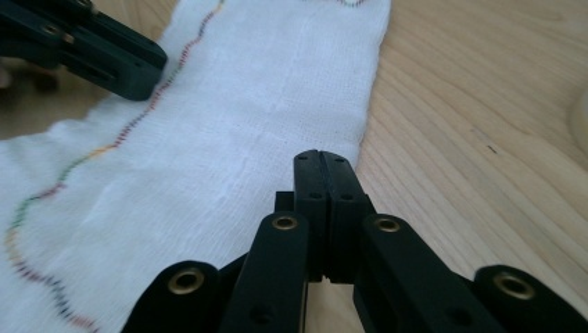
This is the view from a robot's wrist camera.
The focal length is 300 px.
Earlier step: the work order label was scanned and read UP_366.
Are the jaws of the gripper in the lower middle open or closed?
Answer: Closed
Between the spot at [29, 101] and the cloth at [229, 125], what's the distance (centimeters)? Return JSON.
Answer: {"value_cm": 13.0}
how far apart the spot at [346, 300] and the spot at [429, 215]
Use centimeters. Return JSON.
Answer: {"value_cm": 5.0}
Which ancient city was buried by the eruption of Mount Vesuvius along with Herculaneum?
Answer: Pompeii was buried by the eruption in AD 79.
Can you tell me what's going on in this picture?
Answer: A black robot gripper is held over a white cloth with colourful edge stitching on a light wooden surface, with another black gripper-like part at the upper left.
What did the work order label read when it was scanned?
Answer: It read UP_366.
depth from camera for the spot at [402, 111]
Use centimeters. Return JSON.
Answer: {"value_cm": 15.9}
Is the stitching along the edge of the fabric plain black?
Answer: No, it's multicoloured.
